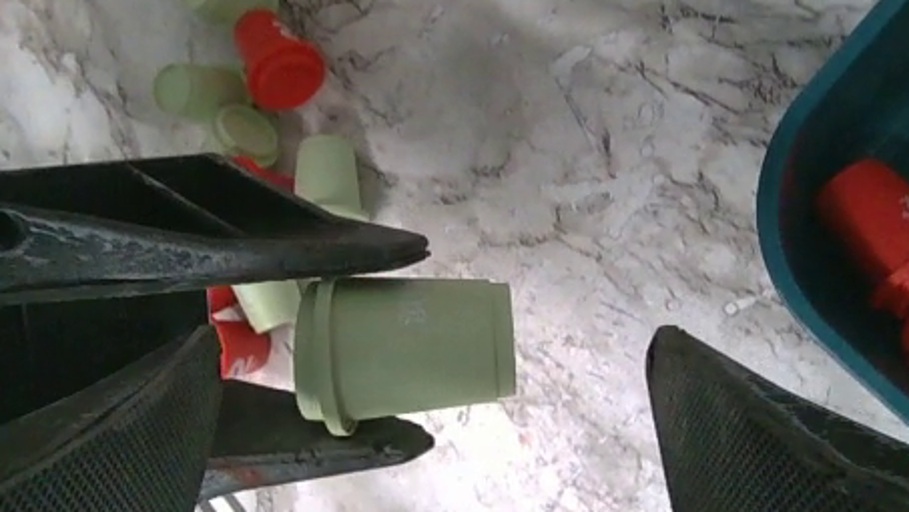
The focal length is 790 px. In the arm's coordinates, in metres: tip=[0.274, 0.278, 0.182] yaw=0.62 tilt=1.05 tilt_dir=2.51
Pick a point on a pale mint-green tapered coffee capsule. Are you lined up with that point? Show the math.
Pale mint-green tapered coffee capsule: at (386, 348)
Going straight down, the gripper lands at: (422, 352)
Offset right in the image: about -0.007 m
Offset up in the image: about 0.001 m
Image right, in the arm's axes = (cos(yaw), sin(yaw)) = (cos(0.62), sin(0.62)) = (0.814, 0.581)
Image up, in the arm's axes = (-sin(yaw), cos(yaw)) = (-0.581, 0.814)
Move = offset right * image right + offset up * image up = -0.007 * (0.814, 0.581) + 0.001 * (-0.581, 0.814) = (-0.006, -0.003) m
Target = tip + move = (0.274, 0.278) + (-0.006, -0.003) = (0.268, 0.275) m
Distance to move = sqrt((-0.006)^2 + (-0.003)^2) = 0.007 m
Lined up (within 0.02 m)? 0.007 < 0.02, so yes
